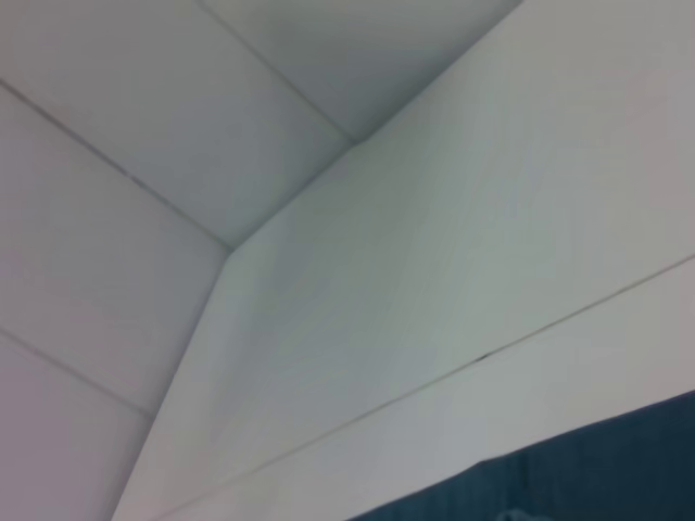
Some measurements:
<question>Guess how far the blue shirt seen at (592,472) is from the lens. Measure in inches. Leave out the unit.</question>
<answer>14.0</answer>
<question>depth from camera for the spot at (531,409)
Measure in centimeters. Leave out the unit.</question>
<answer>42.7</answer>
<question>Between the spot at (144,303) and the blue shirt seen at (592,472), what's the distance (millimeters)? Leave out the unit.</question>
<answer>1001</answer>
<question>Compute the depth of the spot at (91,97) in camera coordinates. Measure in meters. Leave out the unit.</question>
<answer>1.196</answer>
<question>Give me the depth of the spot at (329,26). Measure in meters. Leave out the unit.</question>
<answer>0.988</answer>
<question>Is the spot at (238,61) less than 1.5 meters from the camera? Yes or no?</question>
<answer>yes</answer>
